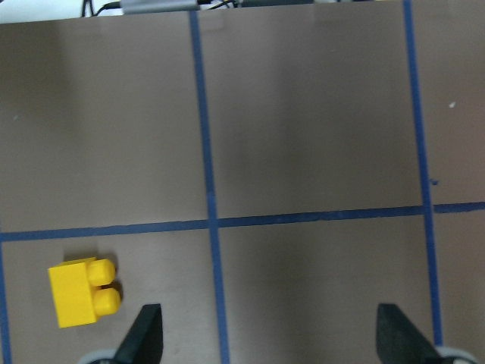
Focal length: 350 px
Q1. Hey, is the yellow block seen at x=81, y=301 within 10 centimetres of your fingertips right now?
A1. no

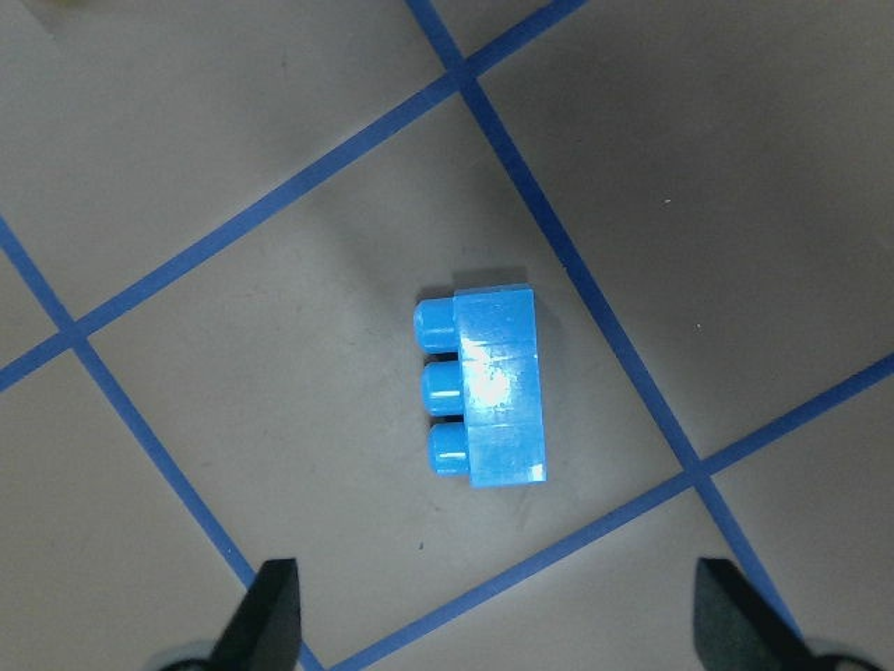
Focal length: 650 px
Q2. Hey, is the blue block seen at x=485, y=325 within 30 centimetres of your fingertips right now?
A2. yes

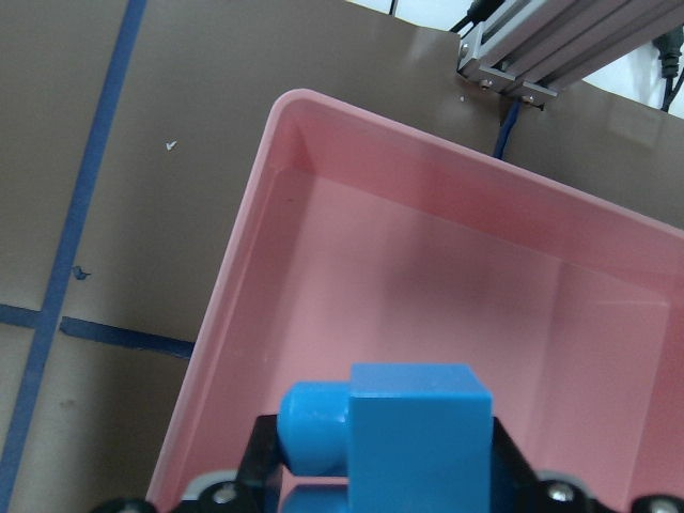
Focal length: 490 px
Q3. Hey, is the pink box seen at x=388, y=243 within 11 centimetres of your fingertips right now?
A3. no

